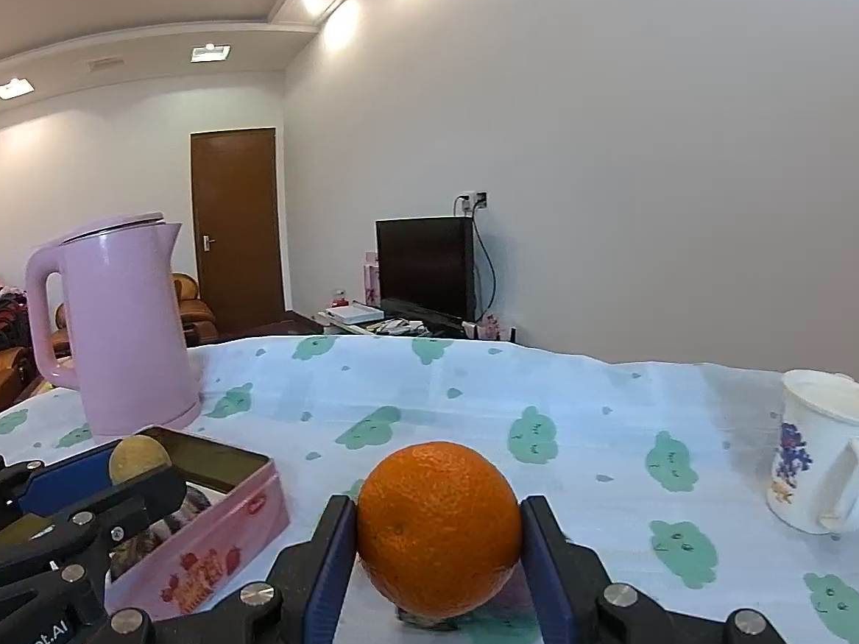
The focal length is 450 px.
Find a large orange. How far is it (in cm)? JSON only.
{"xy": [439, 528], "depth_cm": 10.2}
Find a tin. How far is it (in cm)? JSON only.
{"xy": [223, 547], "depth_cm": 22.6}
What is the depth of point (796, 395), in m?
0.231
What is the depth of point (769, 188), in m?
0.867
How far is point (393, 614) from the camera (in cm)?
21.2
